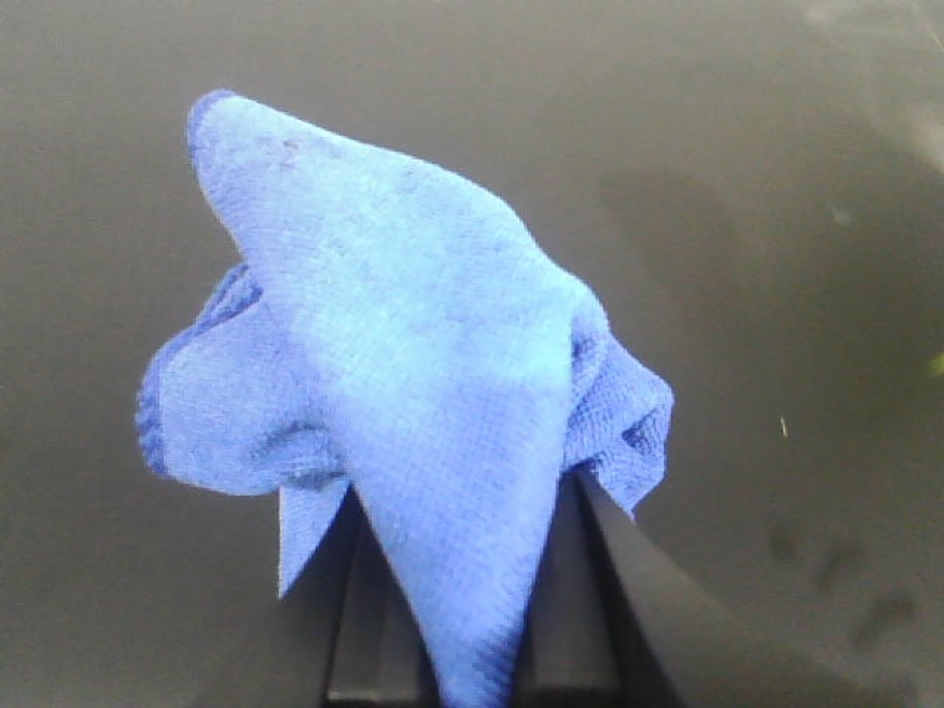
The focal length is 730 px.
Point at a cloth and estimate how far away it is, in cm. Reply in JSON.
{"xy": [400, 369], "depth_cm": 10.5}
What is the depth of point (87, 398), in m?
0.36
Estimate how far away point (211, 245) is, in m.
0.42
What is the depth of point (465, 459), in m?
0.10
